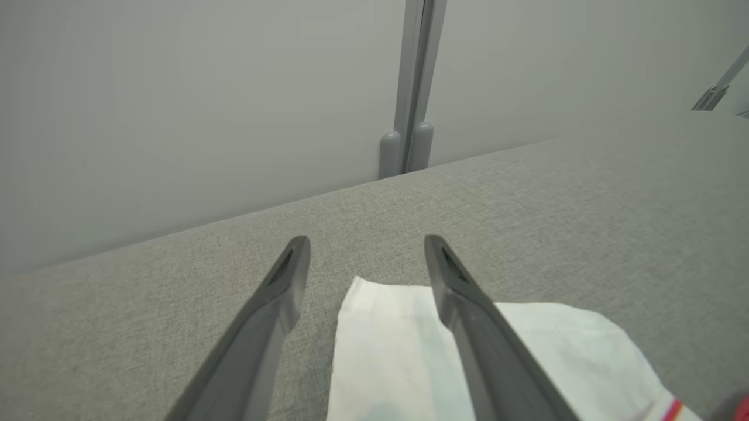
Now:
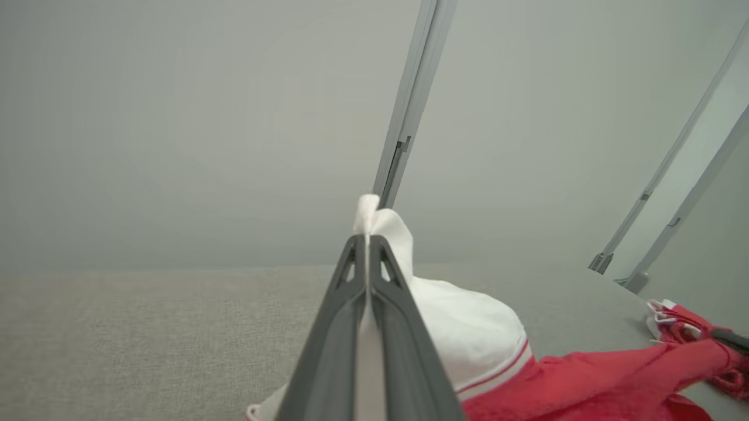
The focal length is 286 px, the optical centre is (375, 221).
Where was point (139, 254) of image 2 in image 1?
[100, 213]
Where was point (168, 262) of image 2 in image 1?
[140, 214]
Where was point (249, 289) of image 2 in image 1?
[188, 282]
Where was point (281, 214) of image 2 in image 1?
[255, 122]
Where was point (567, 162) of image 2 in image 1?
out of view
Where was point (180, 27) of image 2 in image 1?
out of view
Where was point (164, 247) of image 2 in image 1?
[124, 198]
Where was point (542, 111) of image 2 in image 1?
out of view
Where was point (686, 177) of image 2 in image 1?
out of view
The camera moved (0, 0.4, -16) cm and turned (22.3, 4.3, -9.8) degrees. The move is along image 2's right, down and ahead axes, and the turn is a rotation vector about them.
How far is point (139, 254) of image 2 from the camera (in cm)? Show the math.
Match in image 1: (100, 213)
Lens distortion: too large to triangulate
Estimated depth ≈ 52.9 cm
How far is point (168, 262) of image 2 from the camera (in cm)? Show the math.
Match in image 1: (140, 214)
Lens distortion: small
With the camera's turn undone = (140, 214) rotated by (-22.3, -4.3, 9.8) degrees = (86, 285)
Parallax in x = 86 − 168 = -82 px
Pixels from centre = 86 − 375 = -289 px
Depth = (focal length × move right − pixels from centre × move ahead) / parallax = (286 × 0 − (-289) × (-16)) / (-82) = (0 − 4624) / (-82) = -4624 / (-82) = 56.4 cm
